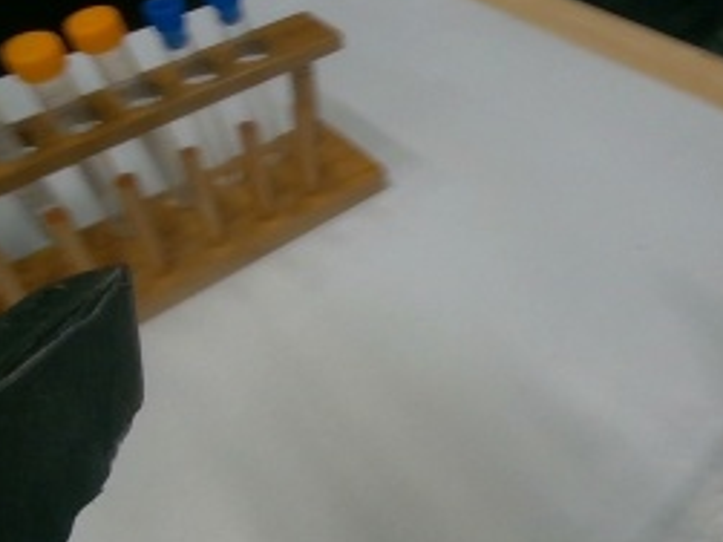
[request] How far back from the lens is the wooden rack seen at 128,180? Measure in inches. Answer in JSON.
[reply] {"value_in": 10.6}
[request] Check which of the spot at 338,206 and the spot at 38,183 is farther from the camera. Answer in JSON.
[reply] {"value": "spot at 338,206"}
[request] Given the spot at 554,402 and the spot at 301,278, return the one farther from the camera. Answer in JSON.
[reply] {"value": "spot at 301,278"}
[request] What's the z-distance of the spot at 349,125 from the camera? Measure in inches. Answer in JSON.
[reply] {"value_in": 16.1}
[request] What's the range from the camera to the spot at 597,295? Measure in inches. Answer in JSON.
[reply] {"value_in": 12.0}
[request] Along the viewing direction, how far away is the spot at 228,451? Measure in inches. Answer in JSON.
[reply] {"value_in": 10.3}
[request] Not the pixel distance, the real one: how far is the wooden rack seen at 128,180 from the spot at 597,295? Measure in inches. Answer in JSON.
[reply] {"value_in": 8.8}
